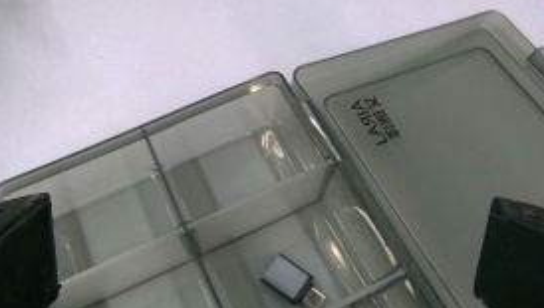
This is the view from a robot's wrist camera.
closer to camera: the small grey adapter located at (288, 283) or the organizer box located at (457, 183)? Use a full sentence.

Weighing the small grey adapter located at (288, 283) against the organizer box located at (457, 183) for camera distance, the nearer is the small grey adapter.

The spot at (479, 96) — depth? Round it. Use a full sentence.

Looking through the camera, the spot at (479, 96) is about 24 cm away.

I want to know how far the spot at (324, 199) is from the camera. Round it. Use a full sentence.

The spot at (324, 199) appears at a camera distance of 20 cm.

